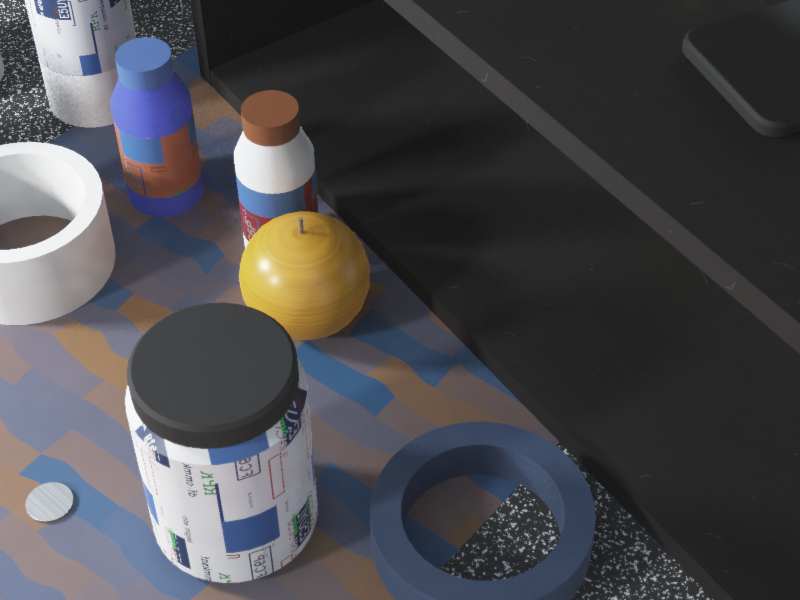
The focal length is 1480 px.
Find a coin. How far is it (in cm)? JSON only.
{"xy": [49, 502], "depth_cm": 71.8}
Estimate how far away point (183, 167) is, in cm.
83.7
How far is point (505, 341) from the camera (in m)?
0.77
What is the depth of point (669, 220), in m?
0.58
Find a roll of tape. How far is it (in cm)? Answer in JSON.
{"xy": [481, 458], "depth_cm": 72.0}
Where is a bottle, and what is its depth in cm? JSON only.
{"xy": [273, 161], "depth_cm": 77.1}
